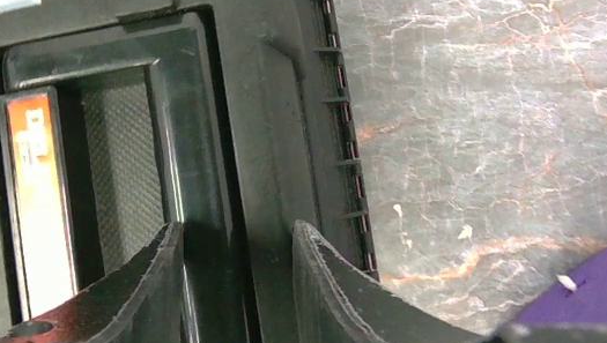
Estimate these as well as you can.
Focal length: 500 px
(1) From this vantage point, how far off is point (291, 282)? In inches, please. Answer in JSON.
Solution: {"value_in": 5.7}
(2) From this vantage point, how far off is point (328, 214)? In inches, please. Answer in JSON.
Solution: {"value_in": 6.8}
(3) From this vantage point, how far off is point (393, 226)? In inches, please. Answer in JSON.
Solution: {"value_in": 13.9}
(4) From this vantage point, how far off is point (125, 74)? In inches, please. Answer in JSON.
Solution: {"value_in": 6.1}
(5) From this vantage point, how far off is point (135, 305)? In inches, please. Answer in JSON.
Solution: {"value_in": 3.3}
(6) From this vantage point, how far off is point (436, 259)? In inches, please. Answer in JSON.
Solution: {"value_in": 13.8}
